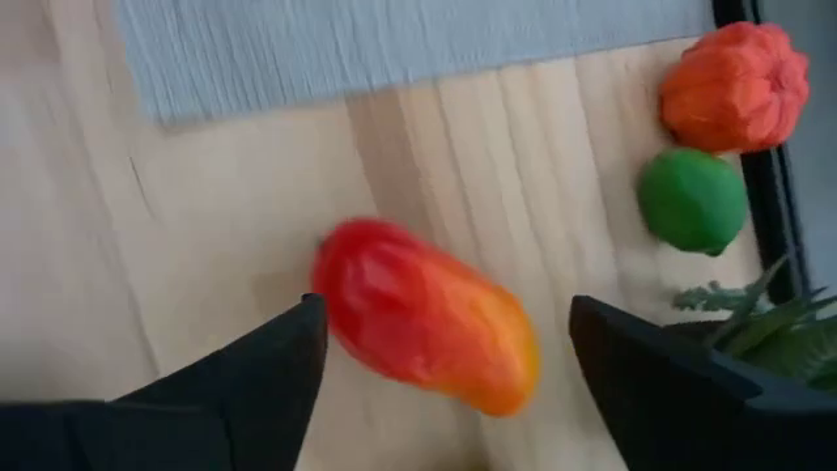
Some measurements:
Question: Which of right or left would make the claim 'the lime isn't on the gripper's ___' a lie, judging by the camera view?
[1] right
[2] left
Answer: [1] right

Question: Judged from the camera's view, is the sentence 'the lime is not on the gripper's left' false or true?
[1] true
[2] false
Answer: [1] true

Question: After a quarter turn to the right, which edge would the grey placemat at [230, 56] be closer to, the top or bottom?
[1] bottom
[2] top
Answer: [2] top

